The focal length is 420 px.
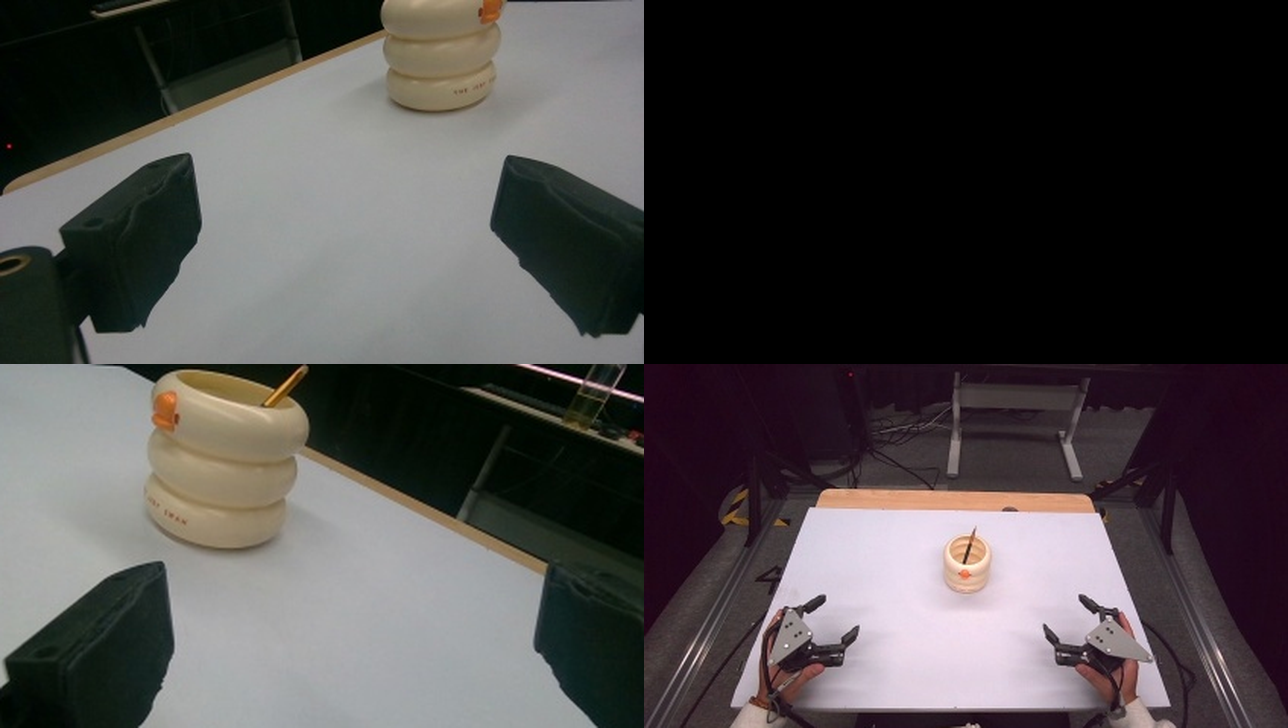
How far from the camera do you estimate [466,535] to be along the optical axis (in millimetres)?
495

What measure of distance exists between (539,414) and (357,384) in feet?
2.256

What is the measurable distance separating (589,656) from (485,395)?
1276 millimetres

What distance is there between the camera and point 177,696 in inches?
7.12

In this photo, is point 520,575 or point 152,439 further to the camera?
point 520,575

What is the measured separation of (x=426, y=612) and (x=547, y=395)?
1.475m

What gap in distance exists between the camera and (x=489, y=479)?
166.0 cm

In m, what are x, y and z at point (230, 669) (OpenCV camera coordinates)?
(-0.045, 0.060, 0.202)

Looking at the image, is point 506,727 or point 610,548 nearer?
point 506,727

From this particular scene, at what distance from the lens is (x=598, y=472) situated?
4.986ft

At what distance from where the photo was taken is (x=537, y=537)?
1.652 m

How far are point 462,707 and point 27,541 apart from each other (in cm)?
26.5

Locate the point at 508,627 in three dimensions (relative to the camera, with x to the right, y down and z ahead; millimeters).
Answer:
(139, 60, 309)

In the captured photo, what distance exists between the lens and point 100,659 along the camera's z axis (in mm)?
62

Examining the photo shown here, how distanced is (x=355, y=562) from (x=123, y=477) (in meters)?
0.201

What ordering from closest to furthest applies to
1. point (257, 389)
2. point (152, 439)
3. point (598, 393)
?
point (152, 439)
point (257, 389)
point (598, 393)

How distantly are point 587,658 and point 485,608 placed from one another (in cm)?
26.3

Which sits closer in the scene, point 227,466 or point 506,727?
point 506,727

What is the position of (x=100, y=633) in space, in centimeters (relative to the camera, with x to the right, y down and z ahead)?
(-3.4, 1.3, 6.3)

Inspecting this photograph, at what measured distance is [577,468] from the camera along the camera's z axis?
5.062ft

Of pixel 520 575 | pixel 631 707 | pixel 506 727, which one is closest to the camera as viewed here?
pixel 631 707

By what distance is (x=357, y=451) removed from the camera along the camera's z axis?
1.706 meters

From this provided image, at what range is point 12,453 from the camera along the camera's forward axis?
322mm
